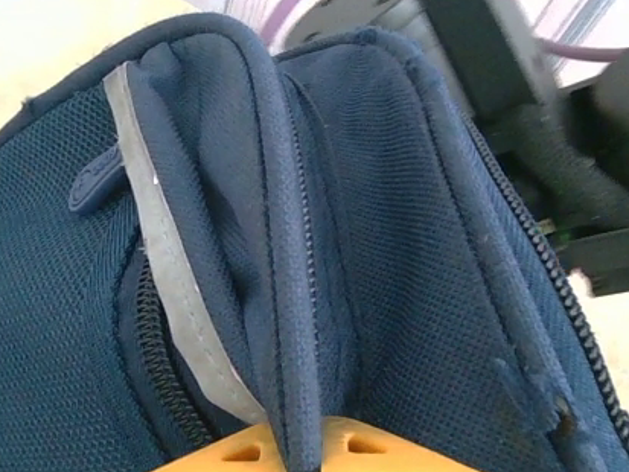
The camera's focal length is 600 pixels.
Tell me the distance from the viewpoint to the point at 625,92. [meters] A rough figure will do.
0.20m, roughly.
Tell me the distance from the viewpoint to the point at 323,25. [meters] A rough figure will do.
0.19m, roughly.
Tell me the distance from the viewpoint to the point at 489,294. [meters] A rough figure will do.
0.09m, roughly.
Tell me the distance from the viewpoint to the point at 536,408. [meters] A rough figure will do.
0.08m, roughly.
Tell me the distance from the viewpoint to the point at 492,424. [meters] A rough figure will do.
0.09m, roughly.
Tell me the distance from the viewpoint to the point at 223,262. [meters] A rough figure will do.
0.10m, roughly.
